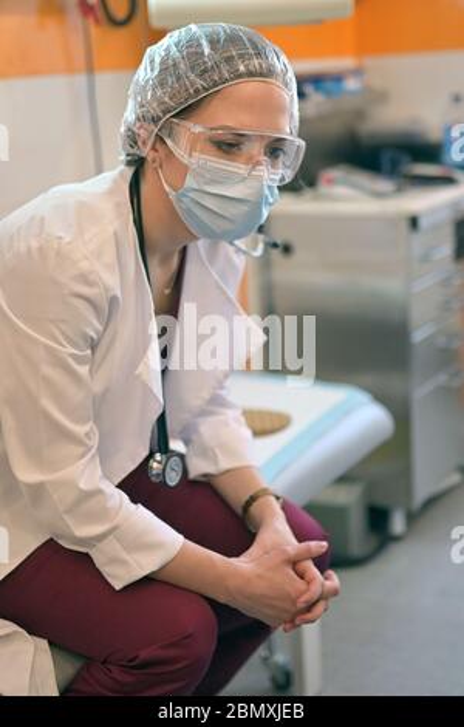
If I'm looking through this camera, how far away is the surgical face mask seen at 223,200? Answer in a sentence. The surgical face mask seen at 223,200 sits about 2.32 metres away.
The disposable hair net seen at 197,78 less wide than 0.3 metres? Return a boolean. True
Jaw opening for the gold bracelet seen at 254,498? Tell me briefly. Roughly 0.06 metres.
